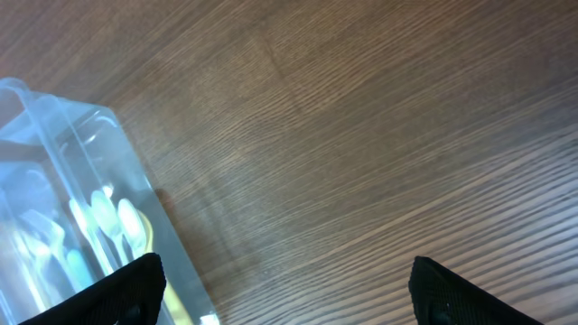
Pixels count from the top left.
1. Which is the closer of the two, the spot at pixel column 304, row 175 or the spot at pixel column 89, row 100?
the spot at pixel column 304, row 175
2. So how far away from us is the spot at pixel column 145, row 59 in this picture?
0.320 m
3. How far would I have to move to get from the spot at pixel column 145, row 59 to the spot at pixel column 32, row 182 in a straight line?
0.225 m
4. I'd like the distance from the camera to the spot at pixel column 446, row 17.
0.243 m
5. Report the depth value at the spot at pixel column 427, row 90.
0.250 m
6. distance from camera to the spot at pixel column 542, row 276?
0.236 m
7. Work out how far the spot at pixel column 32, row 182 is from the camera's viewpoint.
0.370 m
